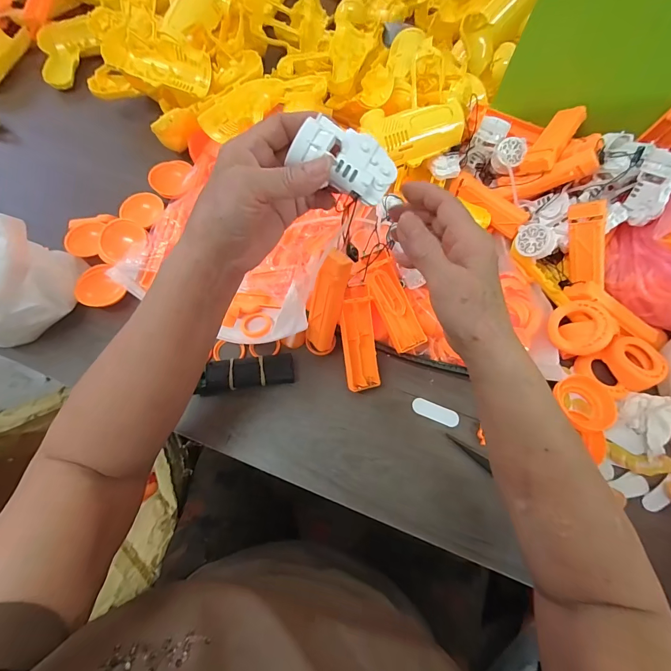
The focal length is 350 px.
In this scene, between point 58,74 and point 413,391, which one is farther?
point 58,74

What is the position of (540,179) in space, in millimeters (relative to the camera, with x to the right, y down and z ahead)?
(240, -182, 412)

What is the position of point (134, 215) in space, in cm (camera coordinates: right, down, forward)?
(-25.3, -15.1, 44.3)

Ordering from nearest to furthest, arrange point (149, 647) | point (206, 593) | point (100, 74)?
point (149, 647)
point (206, 593)
point (100, 74)

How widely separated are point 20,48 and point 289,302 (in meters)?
0.65

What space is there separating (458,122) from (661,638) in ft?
1.59

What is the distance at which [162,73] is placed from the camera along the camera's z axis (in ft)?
1.56

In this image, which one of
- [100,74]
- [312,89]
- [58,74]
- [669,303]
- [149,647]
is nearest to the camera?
[149,647]

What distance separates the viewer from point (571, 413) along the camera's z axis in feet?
1.19

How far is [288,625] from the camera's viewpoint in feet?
0.74

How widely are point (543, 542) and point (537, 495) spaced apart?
3.3 centimetres

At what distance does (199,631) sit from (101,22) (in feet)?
2.30

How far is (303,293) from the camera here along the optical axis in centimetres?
38.5

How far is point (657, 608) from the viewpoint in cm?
21.9

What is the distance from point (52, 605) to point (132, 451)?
91 millimetres

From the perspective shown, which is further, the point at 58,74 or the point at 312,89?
the point at 58,74

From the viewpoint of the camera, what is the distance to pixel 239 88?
473 millimetres

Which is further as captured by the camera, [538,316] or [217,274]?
[538,316]

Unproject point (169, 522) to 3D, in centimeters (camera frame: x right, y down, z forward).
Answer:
(-23.4, 26.4, 49.8)

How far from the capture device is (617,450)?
0.37 metres

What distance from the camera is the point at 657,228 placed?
362 millimetres

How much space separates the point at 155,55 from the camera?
0.47 meters

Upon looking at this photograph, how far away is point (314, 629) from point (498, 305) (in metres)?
0.24
